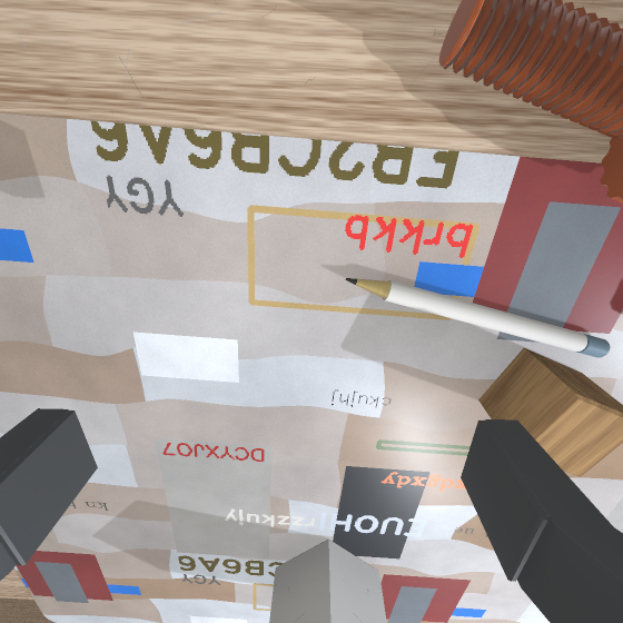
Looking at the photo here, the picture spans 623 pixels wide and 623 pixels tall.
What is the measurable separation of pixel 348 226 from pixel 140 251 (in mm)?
89

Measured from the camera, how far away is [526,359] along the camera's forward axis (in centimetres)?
14.1

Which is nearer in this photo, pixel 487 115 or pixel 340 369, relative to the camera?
pixel 487 115

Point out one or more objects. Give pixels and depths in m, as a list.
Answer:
- cube [557, 409]: 0.120 m
- pen [485, 316]: 0.131 m
- block [327, 589]: 0.191 m

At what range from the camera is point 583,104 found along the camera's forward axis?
8.3 centimetres

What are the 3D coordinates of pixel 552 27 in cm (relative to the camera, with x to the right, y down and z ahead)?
(5.7, -6.7, 7.2)

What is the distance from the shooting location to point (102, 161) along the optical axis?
0.116 m

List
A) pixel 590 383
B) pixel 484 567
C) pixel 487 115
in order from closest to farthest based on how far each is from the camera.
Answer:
pixel 487 115 → pixel 590 383 → pixel 484 567

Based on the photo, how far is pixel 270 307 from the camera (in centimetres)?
14.1

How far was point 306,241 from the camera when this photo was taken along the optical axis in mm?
128

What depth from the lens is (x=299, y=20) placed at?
98 millimetres

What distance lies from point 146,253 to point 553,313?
182 millimetres

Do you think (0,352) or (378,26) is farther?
(0,352)

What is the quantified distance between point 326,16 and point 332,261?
0.263 ft

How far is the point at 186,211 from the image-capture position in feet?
0.405

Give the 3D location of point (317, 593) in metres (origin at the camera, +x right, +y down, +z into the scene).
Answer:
(0.004, 0.178, 0.194)

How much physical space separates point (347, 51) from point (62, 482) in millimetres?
149

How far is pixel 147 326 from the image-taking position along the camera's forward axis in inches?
5.77
